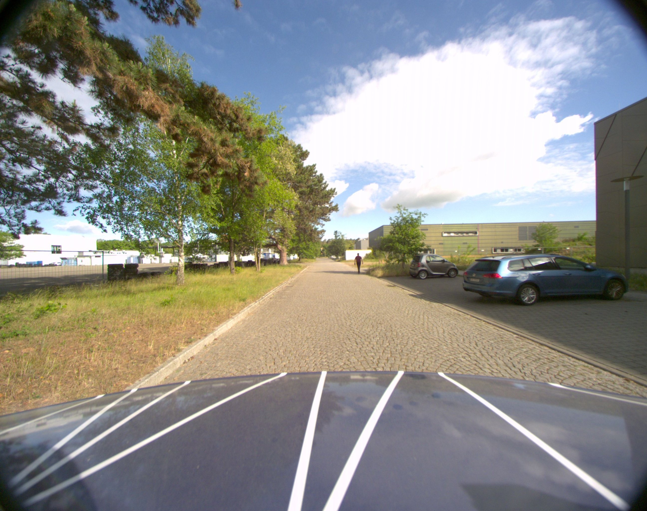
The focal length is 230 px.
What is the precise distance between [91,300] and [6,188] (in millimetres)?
3796

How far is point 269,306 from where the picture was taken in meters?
8.03

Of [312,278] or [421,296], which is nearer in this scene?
[421,296]

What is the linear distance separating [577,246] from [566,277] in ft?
218

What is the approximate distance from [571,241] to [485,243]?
18543 mm

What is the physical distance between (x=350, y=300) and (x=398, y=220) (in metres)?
12.3

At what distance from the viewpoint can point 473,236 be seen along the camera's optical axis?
69.3 meters

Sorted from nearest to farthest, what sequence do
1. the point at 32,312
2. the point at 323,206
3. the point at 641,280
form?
the point at 32,312 → the point at 641,280 → the point at 323,206

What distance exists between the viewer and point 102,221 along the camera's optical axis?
8477 mm

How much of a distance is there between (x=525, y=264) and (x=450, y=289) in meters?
4.16

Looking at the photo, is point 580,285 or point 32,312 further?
point 580,285

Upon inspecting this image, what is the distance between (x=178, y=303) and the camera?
617 centimetres

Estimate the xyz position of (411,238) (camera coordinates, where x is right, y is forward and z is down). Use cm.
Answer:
(695, 1816, -159)

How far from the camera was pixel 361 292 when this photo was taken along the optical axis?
10243 mm

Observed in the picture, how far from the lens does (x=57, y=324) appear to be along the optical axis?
4664 millimetres

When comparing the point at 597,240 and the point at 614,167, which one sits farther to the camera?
the point at 597,240

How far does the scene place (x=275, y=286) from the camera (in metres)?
11.8

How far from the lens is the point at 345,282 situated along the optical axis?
1384cm

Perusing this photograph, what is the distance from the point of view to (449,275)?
14.0 metres

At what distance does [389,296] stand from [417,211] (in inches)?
412

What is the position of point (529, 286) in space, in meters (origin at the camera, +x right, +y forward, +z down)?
(5.93, 6.60, 0.84)

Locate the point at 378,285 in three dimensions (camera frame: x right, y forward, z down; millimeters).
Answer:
(3013, 12825, 1552)

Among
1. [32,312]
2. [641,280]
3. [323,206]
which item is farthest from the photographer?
[323,206]
